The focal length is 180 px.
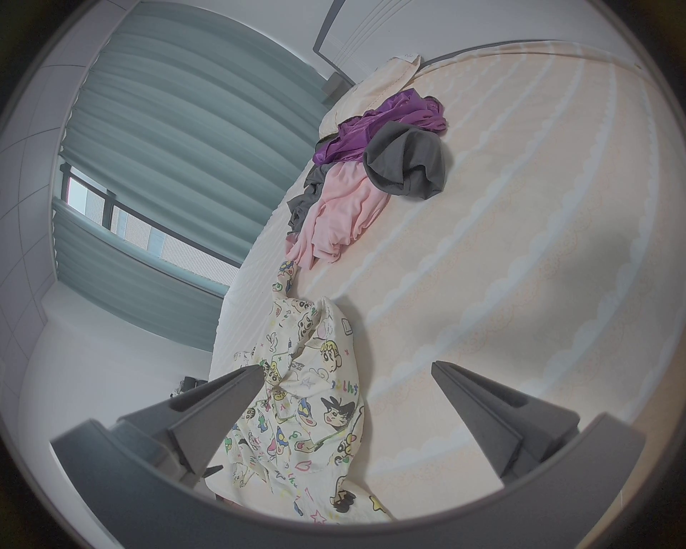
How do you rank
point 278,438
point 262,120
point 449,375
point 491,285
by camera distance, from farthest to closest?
point 262,120 → point 278,438 → point 491,285 → point 449,375

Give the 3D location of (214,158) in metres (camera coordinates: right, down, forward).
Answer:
(-0.973, -0.888, 1.080)

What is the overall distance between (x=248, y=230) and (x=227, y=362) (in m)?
1.198

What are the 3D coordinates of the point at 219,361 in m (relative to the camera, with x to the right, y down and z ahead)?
(-0.637, 0.446, 0.798)

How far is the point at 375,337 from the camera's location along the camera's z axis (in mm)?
207

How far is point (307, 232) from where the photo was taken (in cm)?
35.5

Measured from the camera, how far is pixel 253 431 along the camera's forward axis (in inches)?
11.99

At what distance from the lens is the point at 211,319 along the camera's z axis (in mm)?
1941

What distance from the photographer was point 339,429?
16.5cm

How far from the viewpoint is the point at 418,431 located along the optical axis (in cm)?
12.5

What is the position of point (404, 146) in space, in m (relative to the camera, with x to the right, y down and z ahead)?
(0.075, -0.155, 0.190)

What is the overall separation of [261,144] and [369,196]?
1.379 meters

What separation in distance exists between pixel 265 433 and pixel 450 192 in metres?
0.510

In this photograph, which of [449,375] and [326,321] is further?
[326,321]

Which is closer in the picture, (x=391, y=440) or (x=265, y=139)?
(x=391, y=440)

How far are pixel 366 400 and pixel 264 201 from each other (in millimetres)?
1589

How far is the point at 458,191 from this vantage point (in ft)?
0.640

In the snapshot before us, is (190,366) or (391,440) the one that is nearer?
(391,440)

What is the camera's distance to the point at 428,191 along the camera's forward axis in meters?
0.225

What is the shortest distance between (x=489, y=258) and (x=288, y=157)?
1.553 metres

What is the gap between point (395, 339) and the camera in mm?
188

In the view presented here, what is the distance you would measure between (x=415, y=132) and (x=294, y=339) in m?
0.346

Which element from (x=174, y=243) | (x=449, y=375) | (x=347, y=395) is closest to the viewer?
(x=449, y=375)
